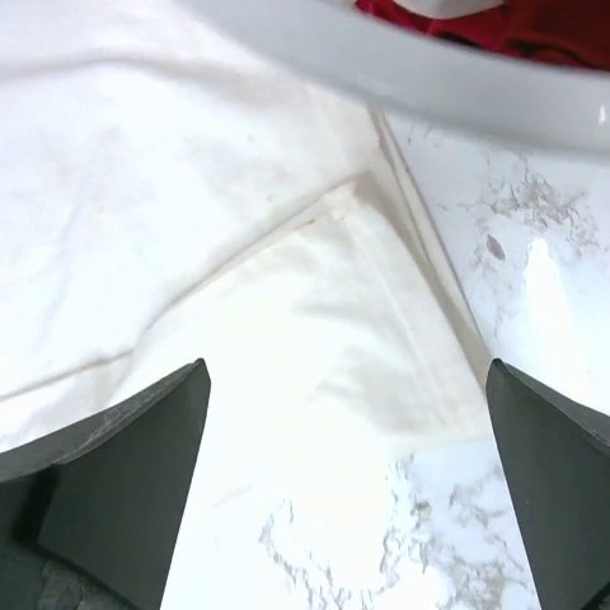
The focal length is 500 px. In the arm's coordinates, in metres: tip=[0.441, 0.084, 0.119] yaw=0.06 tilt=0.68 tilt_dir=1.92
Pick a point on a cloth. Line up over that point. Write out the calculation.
Cloth: at (139, 162)
Spot straight below the gripper: (395, 301)
Gap right in the picture: about -0.139 m
Gap up in the picture: about 0.071 m
Picture right, in the arm's axes = (cos(yaw), sin(yaw)) = (cos(0.06), sin(0.06)) = (0.998, 0.060)
Picture up, in the arm's axes = (-sin(yaw), cos(yaw)) = (-0.060, 0.998)
Move = gap right * picture right + gap up * picture up = -0.139 * (0.998, 0.060) + 0.071 * (-0.060, 0.998) = (-0.143, 0.063) m
Goal = tip + move = (0.441, 0.084) + (-0.143, 0.063) = (0.298, 0.147) m
Distance to move = sqrt((-0.143)^2 + 0.063^2) = 0.156 m
Lined up already (within 0.02 m)? 0.156 >= 0.02, so no
